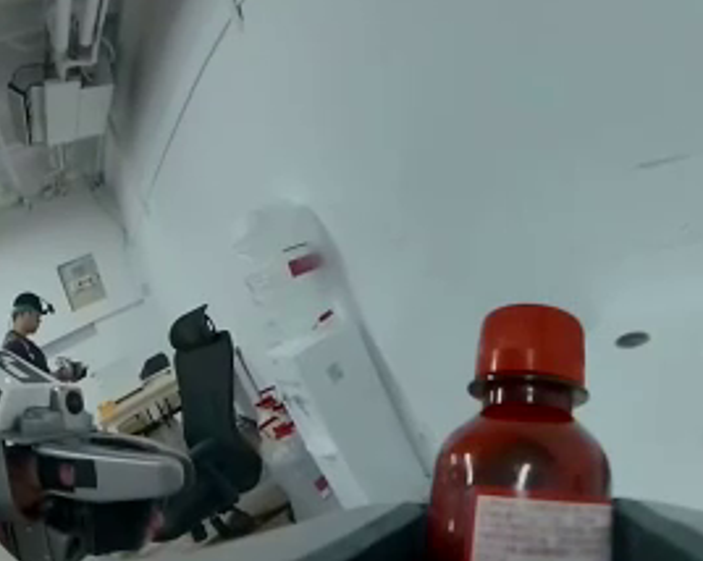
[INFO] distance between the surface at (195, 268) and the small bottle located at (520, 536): 285.6 centimetres
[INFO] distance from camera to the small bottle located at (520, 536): 6.6 centimetres
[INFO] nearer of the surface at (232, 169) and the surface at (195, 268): the surface at (232, 169)
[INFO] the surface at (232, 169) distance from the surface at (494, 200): 132.8 centimetres
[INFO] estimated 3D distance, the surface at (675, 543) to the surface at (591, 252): 76.5 centimetres
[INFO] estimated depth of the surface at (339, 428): 130.4 centimetres
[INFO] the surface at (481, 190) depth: 85.5 centimetres
